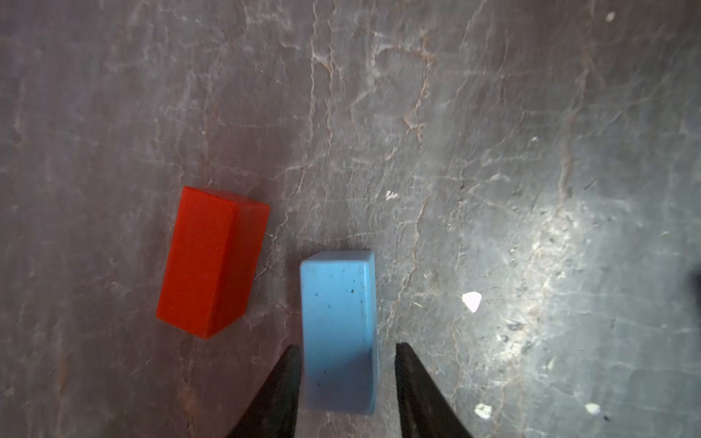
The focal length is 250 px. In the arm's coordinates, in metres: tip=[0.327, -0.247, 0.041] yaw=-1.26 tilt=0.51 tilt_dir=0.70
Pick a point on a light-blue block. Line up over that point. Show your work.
Light-blue block: pixel (338, 322)
Going straight down, the gripper lands at: (350, 352)
Gap right in the picture ≈ -0.005 m
Gap up in the picture ≈ 0.010 m
Picture right, in the arm's axes = (cos(yaw), sin(yaw)) = (cos(-1.26), sin(-1.26)) = (0.306, -0.952)
Picture up, in the arm's axes = (-sin(yaw), cos(yaw)) = (0.952, 0.306)
Move = gap right × picture right + gap up × picture up = -0.005 × (0.306, -0.952) + 0.010 × (0.952, 0.306) = (0.008, 0.008) m
Target = tip + move = (0.327, -0.247) + (0.008, 0.008) = (0.335, -0.239) m
Distance to move = √(0.008² + 0.008²) = 0.011 m
Lined up already (within 0.02 m)? 0.011 < 0.02, so yes
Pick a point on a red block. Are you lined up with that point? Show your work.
Red block: pixel (210, 261)
Going straight down, the gripper lands at: (350, 352)
Gap right in the picture ≈ -0.061 m
Gap up in the picture ≈ 0.032 m
Picture right, in the arm's axes = (cos(yaw), sin(yaw)) = (cos(-1.26), sin(-1.26)) = (0.306, -0.952)
Picture up, in the arm's axes = (-sin(yaw), cos(yaw)) = (0.952, 0.306)
Move = gap right × picture right + gap up × picture up = -0.061 × (0.306, -0.952) + 0.032 × (0.952, 0.306) = (0.012, 0.068) m
Target = tip + move = (0.327, -0.247) + (0.012, 0.068) = (0.339, -0.179) m
Distance to move = √(0.012² + 0.068²) = 0.069 m
Lined up (within 0.02 m)? 0.069 ≥ 0.02, so no
